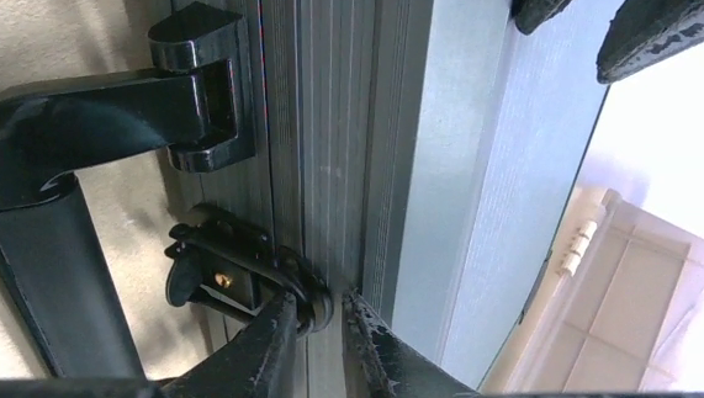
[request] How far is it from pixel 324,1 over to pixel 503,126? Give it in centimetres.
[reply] My estimate is 6.0 cm.
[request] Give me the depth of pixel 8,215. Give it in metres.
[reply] I'd estimate 0.120 m.
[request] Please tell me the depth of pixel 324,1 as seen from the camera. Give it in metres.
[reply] It's 0.110 m away.
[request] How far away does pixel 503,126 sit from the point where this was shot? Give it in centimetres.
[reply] 14.3 cm, roughly.
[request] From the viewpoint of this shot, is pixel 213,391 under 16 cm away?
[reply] yes
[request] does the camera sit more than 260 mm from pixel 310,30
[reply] no
